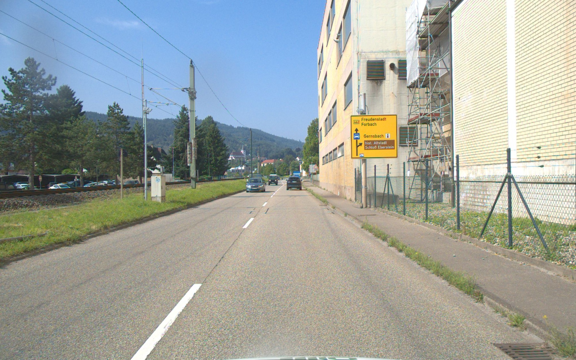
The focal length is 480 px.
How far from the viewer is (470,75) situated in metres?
16.3

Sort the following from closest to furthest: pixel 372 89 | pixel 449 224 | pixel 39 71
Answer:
pixel 449 224, pixel 372 89, pixel 39 71

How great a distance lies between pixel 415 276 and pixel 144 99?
18492mm

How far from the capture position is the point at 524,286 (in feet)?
22.1

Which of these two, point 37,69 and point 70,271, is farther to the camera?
point 37,69

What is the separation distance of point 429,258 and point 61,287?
6.10 meters

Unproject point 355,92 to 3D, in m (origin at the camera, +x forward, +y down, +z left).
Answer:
(28.35, -4.70, -3.71)

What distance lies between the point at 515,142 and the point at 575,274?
6766 millimetres

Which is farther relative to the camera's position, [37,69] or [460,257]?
[37,69]

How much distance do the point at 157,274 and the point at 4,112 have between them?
47426 millimetres

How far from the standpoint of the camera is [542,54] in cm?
1157

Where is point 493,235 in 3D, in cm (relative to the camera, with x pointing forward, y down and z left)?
(1037, 120, -431)

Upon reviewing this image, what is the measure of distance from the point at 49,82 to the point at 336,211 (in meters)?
39.0

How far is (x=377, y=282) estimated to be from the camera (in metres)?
7.48

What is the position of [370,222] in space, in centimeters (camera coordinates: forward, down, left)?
(1619, 145, -259)

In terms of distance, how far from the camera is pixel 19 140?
45.9 metres

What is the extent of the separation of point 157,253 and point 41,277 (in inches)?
105

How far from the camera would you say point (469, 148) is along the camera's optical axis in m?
16.5

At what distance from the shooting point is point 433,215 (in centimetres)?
1507

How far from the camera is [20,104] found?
4653cm

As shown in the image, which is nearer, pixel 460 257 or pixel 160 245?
pixel 460 257

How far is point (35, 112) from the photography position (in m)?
46.2

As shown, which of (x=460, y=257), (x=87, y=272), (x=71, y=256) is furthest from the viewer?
(x=71, y=256)
